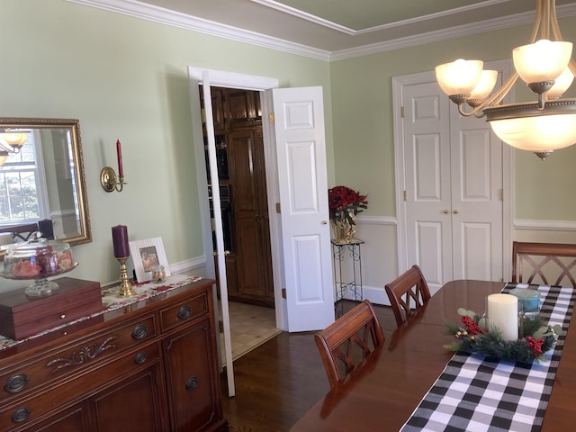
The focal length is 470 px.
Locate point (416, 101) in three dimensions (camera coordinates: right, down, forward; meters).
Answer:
(1.12, -1.00, 4.10)

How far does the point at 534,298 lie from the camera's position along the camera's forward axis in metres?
1.94

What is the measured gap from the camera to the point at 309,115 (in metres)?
3.81

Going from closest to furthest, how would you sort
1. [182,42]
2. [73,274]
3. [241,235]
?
[73,274]
[182,42]
[241,235]

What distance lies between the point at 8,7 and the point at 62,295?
134cm

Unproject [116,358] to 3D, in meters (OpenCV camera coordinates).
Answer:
(-0.73, 0.60, 1.99)

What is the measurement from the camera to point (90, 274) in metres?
2.48

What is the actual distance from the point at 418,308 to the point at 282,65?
8.22 feet

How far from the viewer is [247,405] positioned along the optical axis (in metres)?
2.86

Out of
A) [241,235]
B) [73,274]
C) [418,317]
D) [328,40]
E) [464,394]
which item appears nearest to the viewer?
[464,394]

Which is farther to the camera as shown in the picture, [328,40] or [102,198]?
[328,40]

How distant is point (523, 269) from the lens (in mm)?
3742

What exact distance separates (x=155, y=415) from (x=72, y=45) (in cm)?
187

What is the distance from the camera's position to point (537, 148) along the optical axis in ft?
5.52

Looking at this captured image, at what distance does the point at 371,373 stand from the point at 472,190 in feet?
9.19

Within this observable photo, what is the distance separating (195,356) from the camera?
2410 mm

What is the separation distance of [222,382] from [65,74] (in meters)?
2.13

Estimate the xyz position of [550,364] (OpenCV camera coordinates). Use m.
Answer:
(0.85, 0.49, 1.53)

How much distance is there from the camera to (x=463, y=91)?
1.71 m

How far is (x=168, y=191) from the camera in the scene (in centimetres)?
293

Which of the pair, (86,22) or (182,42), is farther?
(182,42)

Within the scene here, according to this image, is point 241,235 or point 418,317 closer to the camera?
point 418,317

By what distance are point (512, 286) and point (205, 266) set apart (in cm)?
189
